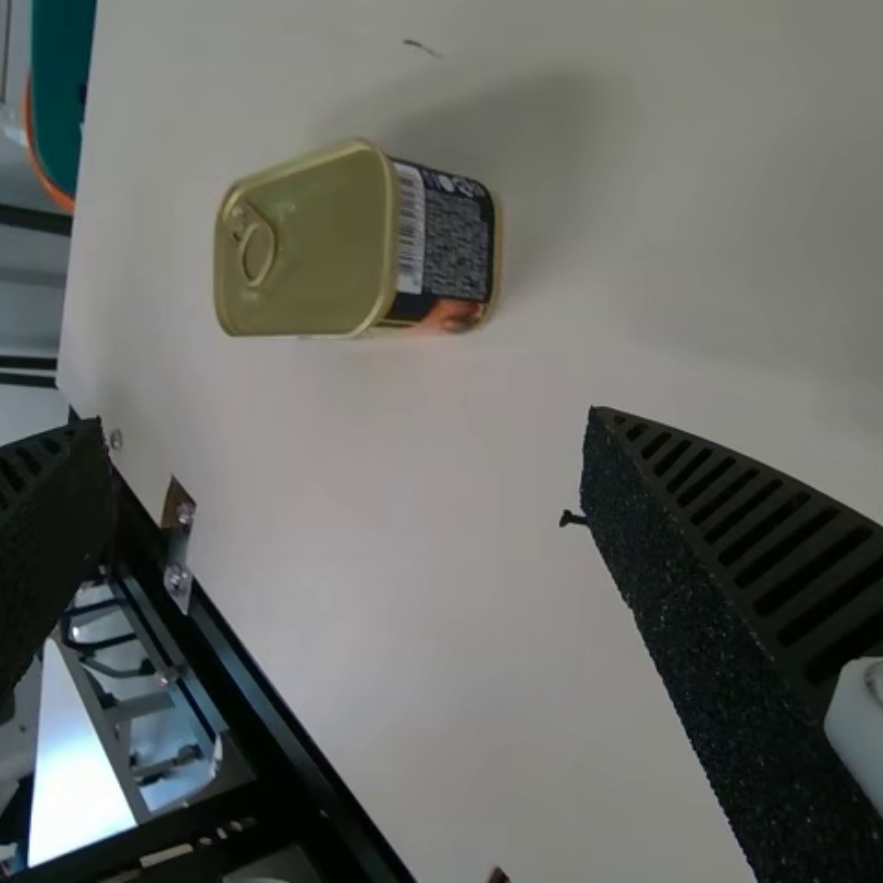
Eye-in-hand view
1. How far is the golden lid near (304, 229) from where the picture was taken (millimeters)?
about 232 mm
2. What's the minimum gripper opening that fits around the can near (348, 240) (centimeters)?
about 5.7 cm
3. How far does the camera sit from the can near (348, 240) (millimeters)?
about 215 mm
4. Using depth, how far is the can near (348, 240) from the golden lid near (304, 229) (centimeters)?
about 2.5 cm
